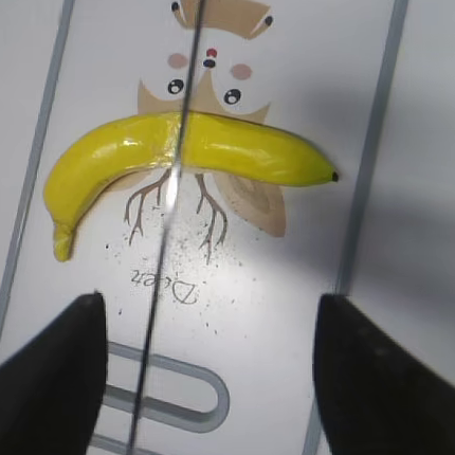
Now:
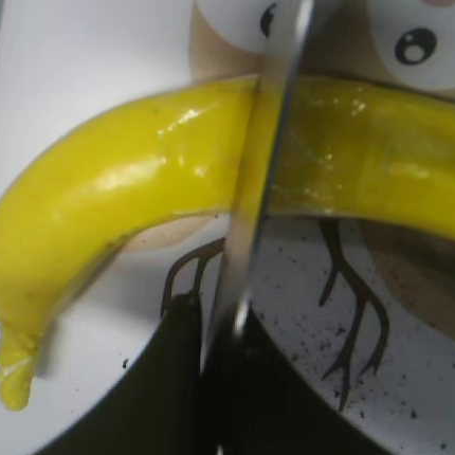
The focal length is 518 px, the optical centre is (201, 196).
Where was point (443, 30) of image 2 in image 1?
[243, 89]
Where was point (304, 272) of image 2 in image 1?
[189, 197]
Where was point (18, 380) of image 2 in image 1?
[63, 246]
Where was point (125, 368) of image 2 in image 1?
[107, 248]
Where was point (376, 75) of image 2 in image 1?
[216, 109]
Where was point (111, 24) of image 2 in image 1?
[105, 90]
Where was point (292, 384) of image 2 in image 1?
on the gripper
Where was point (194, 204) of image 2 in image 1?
[130, 156]
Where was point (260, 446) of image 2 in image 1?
on the gripper
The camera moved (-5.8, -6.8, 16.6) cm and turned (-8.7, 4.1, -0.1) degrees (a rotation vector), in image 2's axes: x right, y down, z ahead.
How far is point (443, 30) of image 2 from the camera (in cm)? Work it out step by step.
In image 1: (243, 89)
Lens distortion: small
Without the rotation = (243, 89) rotated by (8.7, -4.1, 0.1) degrees = (207, 4)
Shift in x = 207 − 443 = -236 px
Pixels from centre = 207 − 201 = 6 px
Depth = (focal length × move right − pixels from centre × move ahead) ÷ shift = (518 × (-5.8) − 6 × 16.6) ÷ (-236) = (-3004.4 − 99.6) ÷ (-236) = -3104 ÷ (-236) = 13.2 cm
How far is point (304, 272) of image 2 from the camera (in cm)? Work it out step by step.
In image 1: (189, 197)
Lens distortion: small
Without the rotation = (189, 197) rotated by (8.7, -4.1, 0.1) degrees = (151, 118)
Shift in y = 118 − 272 = -154 px
Pixels from centre = 118 − 196 = -78 px
Depth = (focal length × move down − pixels from centre × move ahead) ÷ shift = (518 × (-6.8) − (-78) × 16.6) ÷ (-154) = (-3522.4 − (-1294.8)) ÷ (-154) = -2227.6 ÷ (-154) = 14.5 cm
